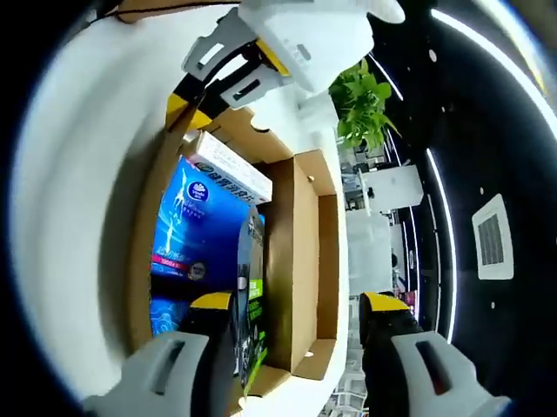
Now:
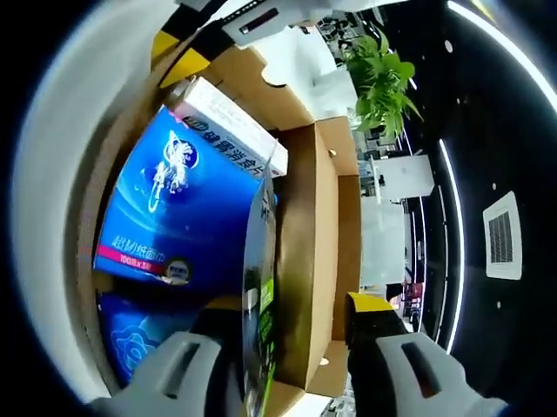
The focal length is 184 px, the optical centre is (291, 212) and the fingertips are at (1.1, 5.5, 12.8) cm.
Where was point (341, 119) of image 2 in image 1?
[317, 151]
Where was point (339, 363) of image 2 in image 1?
[323, 357]
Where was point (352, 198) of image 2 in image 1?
[331, 215]
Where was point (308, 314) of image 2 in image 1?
[290, 313]
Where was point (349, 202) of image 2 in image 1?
[328, 219]
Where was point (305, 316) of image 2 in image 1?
[289, 311]
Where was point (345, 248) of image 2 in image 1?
[325, 260]
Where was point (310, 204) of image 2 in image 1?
[290, 223]
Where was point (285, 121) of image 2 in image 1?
[269, 156]
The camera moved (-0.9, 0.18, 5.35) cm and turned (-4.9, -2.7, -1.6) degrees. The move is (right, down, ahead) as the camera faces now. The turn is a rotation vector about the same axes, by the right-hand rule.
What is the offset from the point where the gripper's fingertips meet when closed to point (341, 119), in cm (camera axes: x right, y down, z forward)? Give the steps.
Same point in image 1: (317, 151)
Lens distortion: too large to triangulate
Depth ≈ 18.8 cm
Right of the camera ≈ 5.8 cm
Down from the camera ≈ -10.8 cm
From the fingertips = (right, down, depth) - fingertips = (5.8, -10.8, 18.8) - (1.1, 5.5, 12.8) = (4.7, -16.3, 6.0) cm
Between the fingers? no
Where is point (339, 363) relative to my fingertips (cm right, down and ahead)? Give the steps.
Same point in image 1: (323, 357)
Lens distortion: too large to triangulate
Depth ≈ 17.3 cm
Right of the camera ≈ 6.3 cm
Down from the camera ≈ 19.9 cm
From the fingertips = (right, down, depth) - fingertips = (6.3, 19.9, 17.3) - (1.1, 5.5, 12.8) = (5.2, 14.4, 4.5) cm
Between the fingers? no
